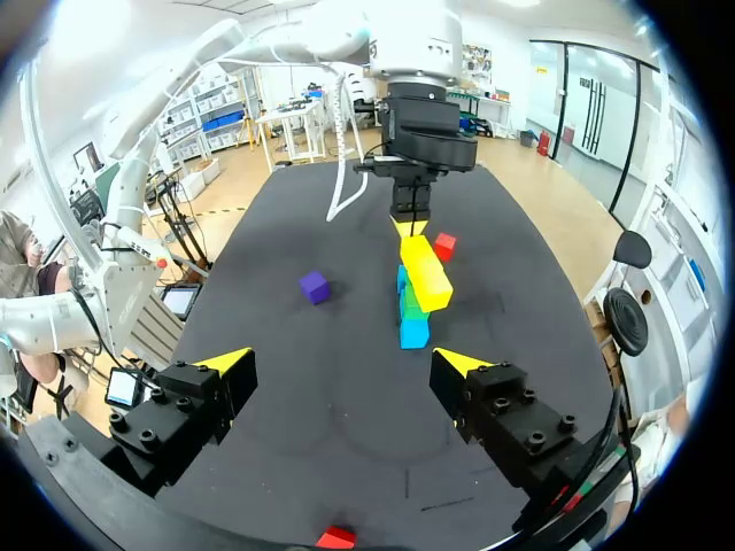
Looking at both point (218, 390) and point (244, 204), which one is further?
point (244, 204)

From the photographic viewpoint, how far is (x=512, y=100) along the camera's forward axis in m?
2.99

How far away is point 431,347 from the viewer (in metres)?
0.28

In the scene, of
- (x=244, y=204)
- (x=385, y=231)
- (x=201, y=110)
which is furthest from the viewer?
(x=201, y=110)

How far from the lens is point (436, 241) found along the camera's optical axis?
0.38 meters

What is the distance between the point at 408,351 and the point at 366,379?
0.06 m

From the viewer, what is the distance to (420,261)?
26.4 cm

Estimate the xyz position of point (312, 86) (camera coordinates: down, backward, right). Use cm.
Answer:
(-263.6, -279.4, -56.7)

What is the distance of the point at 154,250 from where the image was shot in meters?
0.45

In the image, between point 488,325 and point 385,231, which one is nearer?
point 488,325

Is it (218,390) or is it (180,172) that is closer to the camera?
(218,390)

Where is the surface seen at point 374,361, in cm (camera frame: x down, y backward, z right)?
(11.4, -27.8, 2.8)

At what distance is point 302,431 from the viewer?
0.22 metres

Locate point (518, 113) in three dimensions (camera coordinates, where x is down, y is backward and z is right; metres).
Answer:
(-2.966, -3.121, 3.202)

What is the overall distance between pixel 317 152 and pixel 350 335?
2897 mm

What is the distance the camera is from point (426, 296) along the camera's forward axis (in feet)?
0.78

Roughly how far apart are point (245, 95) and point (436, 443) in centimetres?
457.5

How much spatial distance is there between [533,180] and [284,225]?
9.951 ft

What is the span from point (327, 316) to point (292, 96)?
4169 millimetres

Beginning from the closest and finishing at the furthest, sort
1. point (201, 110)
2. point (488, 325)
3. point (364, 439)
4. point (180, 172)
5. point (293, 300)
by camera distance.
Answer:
point (364, 439), point (488, 325), point (293, 300), point (180, 172), point (201, 110)

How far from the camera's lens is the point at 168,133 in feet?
10.70

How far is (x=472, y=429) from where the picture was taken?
5.9cm

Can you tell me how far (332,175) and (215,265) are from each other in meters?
0.39
